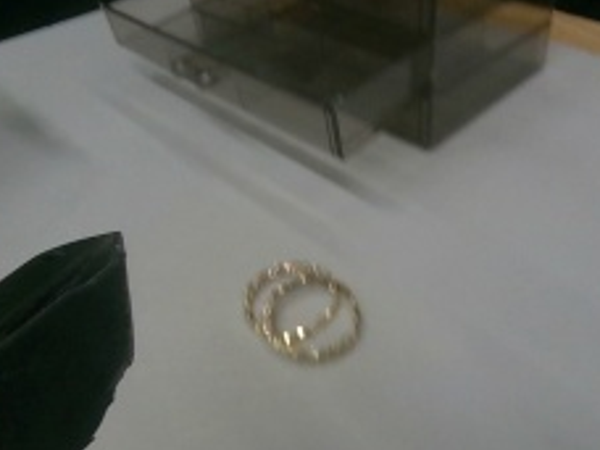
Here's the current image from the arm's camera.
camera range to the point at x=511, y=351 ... 22.8 centimetres
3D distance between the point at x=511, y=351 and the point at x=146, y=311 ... 16.2 centimetres
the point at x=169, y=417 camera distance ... 22.6 centimetres
